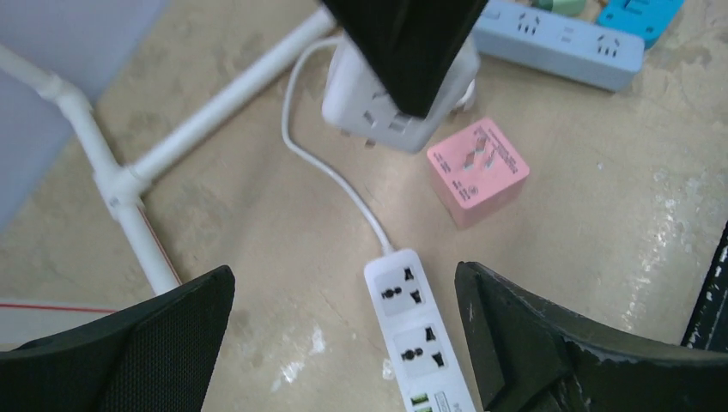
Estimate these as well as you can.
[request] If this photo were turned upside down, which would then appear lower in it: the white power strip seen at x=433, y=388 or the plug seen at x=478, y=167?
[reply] the plug
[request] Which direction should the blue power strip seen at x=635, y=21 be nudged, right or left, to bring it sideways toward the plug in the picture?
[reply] left
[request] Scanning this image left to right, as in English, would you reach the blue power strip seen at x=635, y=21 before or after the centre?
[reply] after
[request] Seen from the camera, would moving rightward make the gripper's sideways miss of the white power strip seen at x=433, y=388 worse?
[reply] no
